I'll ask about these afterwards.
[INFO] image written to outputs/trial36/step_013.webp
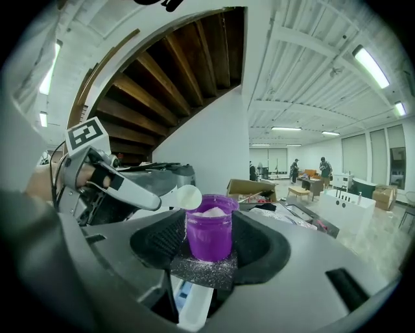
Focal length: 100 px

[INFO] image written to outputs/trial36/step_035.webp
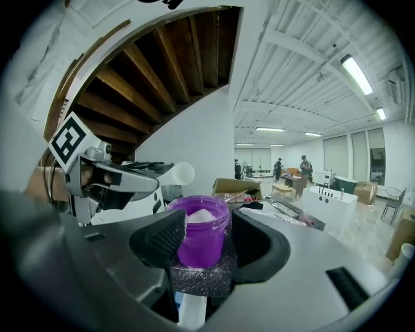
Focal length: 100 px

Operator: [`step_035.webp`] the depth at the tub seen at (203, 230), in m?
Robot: 0.17m
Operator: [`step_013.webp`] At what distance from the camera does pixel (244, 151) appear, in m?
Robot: 1.57m
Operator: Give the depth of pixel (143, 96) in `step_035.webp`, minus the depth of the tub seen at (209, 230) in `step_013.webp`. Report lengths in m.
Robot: 0.74m
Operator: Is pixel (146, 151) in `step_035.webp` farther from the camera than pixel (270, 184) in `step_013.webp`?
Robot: yes
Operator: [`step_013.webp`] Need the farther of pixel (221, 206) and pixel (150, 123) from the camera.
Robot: pixel (150, 123)
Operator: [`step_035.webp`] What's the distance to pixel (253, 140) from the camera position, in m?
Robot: 4.09m
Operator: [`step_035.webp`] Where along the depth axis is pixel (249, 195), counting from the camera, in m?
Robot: 1.07m
